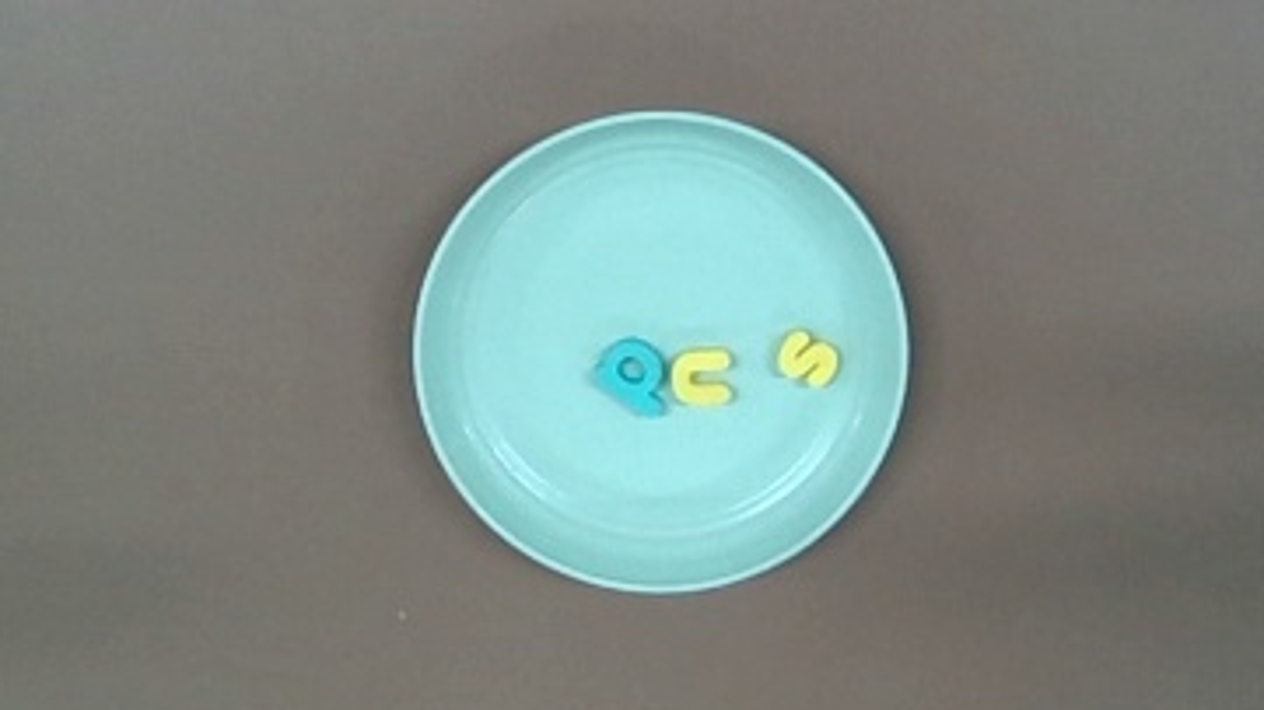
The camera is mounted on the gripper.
The estimated width of the blue plate seen at (677, 236) is twenty centimetres.
Measured from the camera, the blue plate seen at (677, 236) is fifty-five centimetres away.
